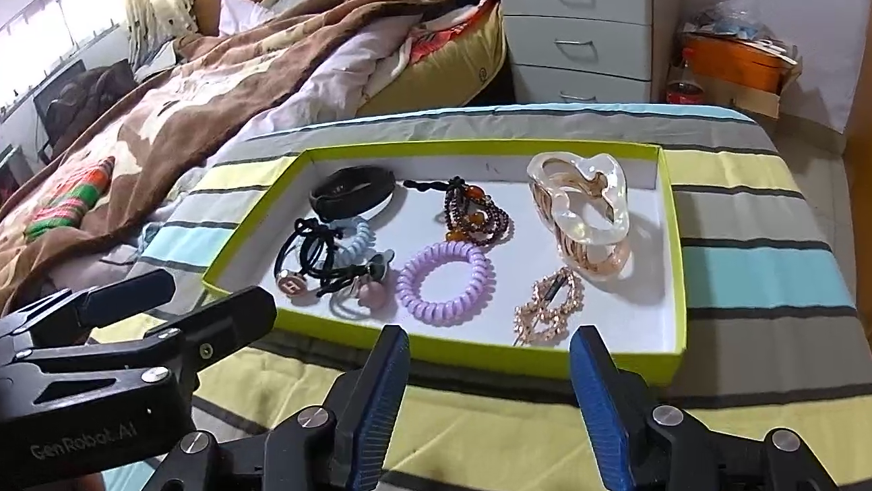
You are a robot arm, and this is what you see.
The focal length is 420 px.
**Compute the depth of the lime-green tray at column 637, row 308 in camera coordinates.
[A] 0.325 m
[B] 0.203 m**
[B]

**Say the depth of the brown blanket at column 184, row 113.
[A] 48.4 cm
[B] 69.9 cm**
[B]

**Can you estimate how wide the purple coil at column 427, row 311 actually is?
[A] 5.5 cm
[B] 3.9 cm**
[A]

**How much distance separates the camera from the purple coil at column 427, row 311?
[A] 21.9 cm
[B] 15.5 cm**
[A]

